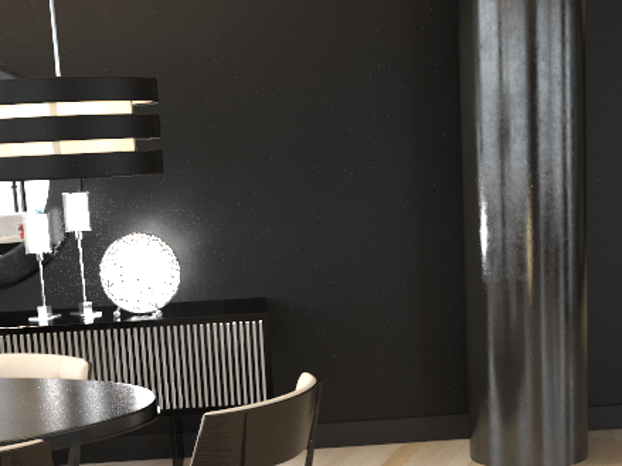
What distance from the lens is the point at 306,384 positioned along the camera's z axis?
3.56 meters

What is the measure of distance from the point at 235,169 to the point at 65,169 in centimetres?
271

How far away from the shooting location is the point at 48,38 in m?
5.94

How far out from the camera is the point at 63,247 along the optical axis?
6.00 metres

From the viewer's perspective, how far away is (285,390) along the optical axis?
20.0ft

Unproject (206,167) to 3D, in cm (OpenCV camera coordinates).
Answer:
(-49, -30, 602)

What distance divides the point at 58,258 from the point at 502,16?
91.6 inches

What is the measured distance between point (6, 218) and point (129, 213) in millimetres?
571

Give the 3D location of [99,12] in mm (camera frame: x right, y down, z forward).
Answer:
(-963, -997, 5945)

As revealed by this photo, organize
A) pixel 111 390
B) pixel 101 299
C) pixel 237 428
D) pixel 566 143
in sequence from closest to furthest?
pixel 237 428 < pixel 111 390 < pixel 566 143 < pixel 101 299

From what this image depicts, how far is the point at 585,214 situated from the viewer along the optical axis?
5597 millimetres

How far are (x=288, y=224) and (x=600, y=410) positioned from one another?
182 centimetres

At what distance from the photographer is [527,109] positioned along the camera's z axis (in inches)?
213

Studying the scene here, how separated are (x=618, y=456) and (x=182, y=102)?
2.61 m

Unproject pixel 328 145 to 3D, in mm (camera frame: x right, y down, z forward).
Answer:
(82, -409, 6048)

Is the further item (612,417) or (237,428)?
(612,417)

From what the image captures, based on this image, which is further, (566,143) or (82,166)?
(566,143)

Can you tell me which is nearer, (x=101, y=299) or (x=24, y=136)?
(x=24, y=136)

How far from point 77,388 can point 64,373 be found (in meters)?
0.40

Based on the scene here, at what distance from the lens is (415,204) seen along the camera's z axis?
6.09 metres

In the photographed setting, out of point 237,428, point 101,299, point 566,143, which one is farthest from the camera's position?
point 101,299

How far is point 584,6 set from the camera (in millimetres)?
5540

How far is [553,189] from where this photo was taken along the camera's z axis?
17.8ft
